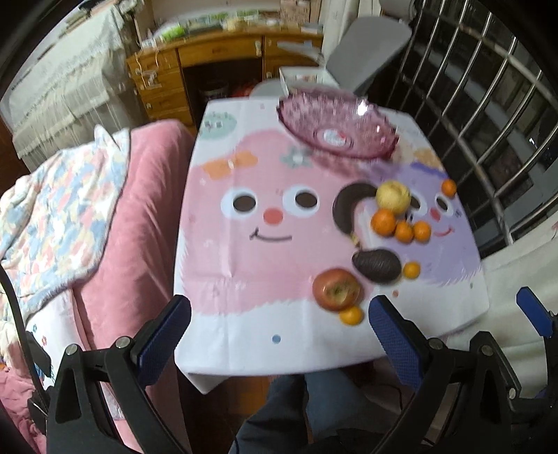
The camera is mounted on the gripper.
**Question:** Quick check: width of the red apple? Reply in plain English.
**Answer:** About 6.5 centimetres across.

